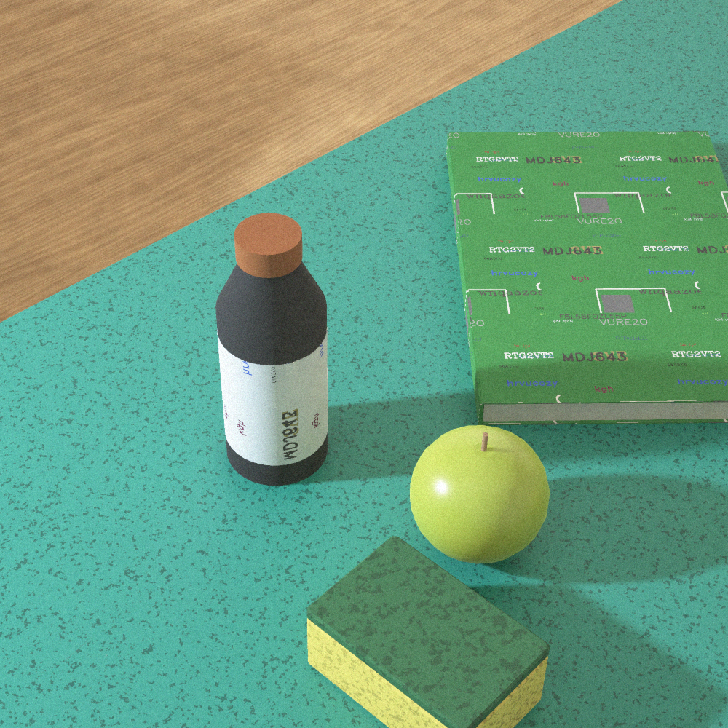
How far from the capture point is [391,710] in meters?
0.598

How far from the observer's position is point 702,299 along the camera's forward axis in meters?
0.791

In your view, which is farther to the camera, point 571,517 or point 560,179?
point 560,179

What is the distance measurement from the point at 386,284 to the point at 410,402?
0.097 meters

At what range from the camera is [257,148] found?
2.122 meters

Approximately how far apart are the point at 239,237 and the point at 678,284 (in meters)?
0.287

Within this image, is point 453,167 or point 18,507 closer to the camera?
point 18,507

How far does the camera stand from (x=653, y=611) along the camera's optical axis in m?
0.656

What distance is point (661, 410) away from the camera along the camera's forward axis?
2.426 ft

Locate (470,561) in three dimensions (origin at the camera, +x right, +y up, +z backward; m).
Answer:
(0.049, -0.091, -0.658)

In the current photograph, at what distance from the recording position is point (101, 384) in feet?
2.491

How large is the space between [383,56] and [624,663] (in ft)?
5.891

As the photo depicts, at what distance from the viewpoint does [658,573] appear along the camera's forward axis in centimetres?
67.2

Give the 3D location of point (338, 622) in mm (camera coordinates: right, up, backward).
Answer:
(-11, -109, -601)

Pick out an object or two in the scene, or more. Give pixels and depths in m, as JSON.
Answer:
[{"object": "bottle", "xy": [273, 355], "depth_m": 0.648}, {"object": "sponge", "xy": [424, 646], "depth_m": 0.593}]

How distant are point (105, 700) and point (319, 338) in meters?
0.186

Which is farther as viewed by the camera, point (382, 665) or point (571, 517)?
point (571, 517)

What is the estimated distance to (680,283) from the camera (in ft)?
2.626
